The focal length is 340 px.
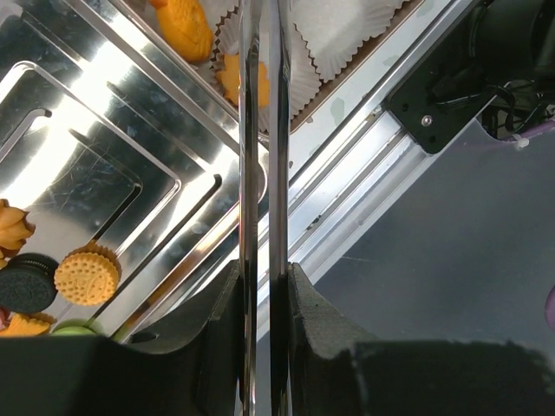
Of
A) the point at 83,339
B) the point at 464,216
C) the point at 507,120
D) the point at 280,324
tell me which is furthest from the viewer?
the point at 464,216

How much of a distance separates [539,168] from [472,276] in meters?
0.128

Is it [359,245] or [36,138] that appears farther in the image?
[359,245]

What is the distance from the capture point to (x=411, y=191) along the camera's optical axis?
314 mm

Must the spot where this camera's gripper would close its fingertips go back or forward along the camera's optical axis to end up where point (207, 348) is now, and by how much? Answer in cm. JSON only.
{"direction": "back", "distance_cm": 7.5}

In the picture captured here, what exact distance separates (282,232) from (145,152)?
0.614 feet

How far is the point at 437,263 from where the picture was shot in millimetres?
352

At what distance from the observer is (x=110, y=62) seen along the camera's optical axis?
0.753ft

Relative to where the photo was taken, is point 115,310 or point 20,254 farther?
point 115,310

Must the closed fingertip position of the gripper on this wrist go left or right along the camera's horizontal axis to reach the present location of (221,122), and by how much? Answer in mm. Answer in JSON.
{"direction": "left", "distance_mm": 38}

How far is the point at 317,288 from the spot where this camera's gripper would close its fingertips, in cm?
20.0

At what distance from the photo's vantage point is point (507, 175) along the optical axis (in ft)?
1.072

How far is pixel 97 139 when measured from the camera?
0.813ft

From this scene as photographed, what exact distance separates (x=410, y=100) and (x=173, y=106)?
7.30 inches

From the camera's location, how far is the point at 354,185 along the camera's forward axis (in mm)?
302

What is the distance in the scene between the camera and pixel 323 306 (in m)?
0.094

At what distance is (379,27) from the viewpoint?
225 millimetres

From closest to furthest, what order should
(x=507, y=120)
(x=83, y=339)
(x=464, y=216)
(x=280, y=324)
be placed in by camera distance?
(x=83, y=339) < (x=280, y=324) < (x=507, y=120) < (x=464, y=216)

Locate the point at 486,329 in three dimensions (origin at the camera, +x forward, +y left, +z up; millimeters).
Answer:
(408, -248, -145)

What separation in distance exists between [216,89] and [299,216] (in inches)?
5.17

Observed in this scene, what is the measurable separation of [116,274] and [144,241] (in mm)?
37

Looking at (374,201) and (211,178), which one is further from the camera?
(374,201)

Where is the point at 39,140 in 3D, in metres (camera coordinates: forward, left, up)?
(0.241, 0.175, 0.050)

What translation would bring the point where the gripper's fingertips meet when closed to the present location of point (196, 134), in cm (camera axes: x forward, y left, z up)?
(11.1, 5.8, 8.3)

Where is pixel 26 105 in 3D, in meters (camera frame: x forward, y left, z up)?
(0.230, 0.177, 0.073)

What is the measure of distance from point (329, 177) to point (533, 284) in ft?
0.972

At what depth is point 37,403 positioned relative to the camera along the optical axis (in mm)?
29
